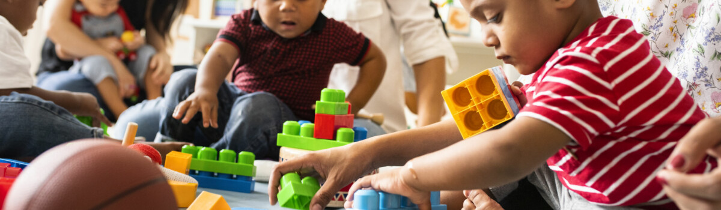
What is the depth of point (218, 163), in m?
1.25
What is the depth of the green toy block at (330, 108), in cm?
118.8
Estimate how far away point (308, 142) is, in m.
1.18
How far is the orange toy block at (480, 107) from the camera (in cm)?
86.7
